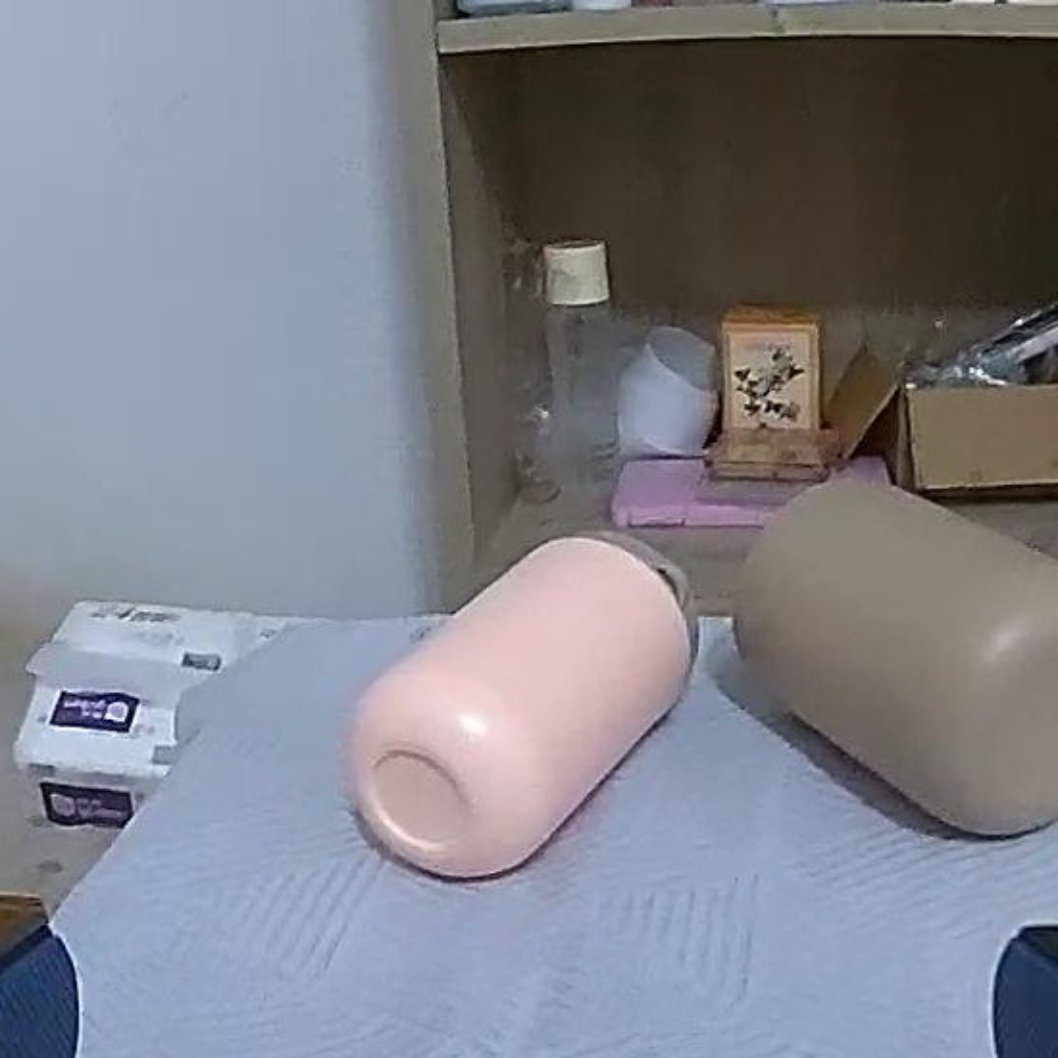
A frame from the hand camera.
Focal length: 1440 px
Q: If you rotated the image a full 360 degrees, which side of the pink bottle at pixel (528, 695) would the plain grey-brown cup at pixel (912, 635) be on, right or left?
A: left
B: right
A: B
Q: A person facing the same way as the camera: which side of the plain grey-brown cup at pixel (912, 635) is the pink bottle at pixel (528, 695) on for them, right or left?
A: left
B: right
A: A
